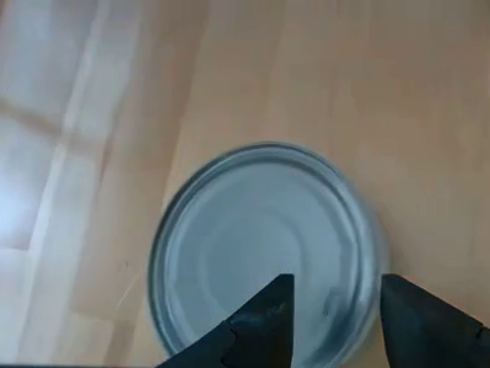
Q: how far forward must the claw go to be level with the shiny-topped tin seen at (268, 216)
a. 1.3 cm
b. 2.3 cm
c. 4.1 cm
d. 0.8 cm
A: b
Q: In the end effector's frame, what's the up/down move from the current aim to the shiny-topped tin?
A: Up: 1.5 cm.
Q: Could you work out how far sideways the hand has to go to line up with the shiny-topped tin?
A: Left: 1.8 cm.
